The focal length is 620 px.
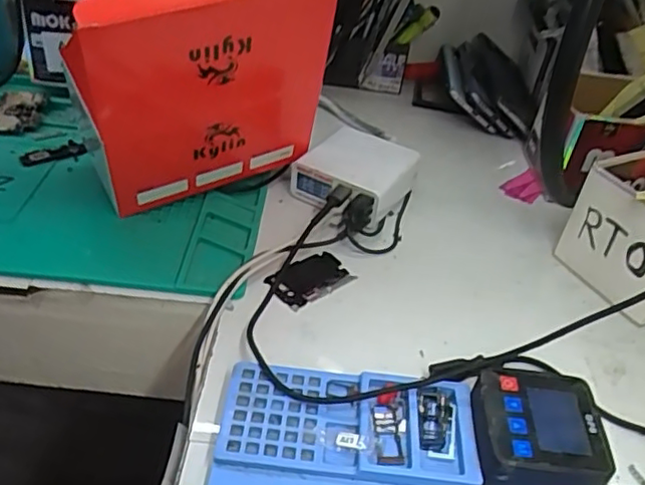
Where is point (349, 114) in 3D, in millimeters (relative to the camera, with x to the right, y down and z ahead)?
(30, -141, 688)

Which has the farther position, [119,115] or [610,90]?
[610,90]

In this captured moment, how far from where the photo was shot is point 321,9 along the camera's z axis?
468 millimetres

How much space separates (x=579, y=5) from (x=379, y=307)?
0.245 meters

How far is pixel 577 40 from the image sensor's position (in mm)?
412

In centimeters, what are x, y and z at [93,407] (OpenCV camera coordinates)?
(-45.0, 32.4, 121.7)

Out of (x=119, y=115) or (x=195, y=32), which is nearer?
(x=195, y=32)

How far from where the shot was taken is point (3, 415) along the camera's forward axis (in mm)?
1218

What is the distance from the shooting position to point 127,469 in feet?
3.747

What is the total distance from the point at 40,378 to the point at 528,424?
15.04 inches

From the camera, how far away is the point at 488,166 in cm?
70.1

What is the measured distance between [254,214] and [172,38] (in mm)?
153

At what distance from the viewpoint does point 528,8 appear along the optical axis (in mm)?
763

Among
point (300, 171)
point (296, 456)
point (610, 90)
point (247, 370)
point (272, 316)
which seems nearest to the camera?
point (296, 456)

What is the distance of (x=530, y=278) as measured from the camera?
517 mm

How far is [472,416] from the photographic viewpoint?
1.219 feet

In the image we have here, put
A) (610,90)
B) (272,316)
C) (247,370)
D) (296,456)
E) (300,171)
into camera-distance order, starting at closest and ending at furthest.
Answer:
1. (296,456)
2. (247,370)
3. (272,316)
4. (300,171)
5. (610,90)

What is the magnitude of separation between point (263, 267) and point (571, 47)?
0.268 meters

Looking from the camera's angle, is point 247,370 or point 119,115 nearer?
point 247,370

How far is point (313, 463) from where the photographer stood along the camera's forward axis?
0.345 meters

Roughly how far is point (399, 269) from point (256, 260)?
12.4 cm

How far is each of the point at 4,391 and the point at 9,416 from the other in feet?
0.212

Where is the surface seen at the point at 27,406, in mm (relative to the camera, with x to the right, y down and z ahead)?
(-587, 325, 1232)
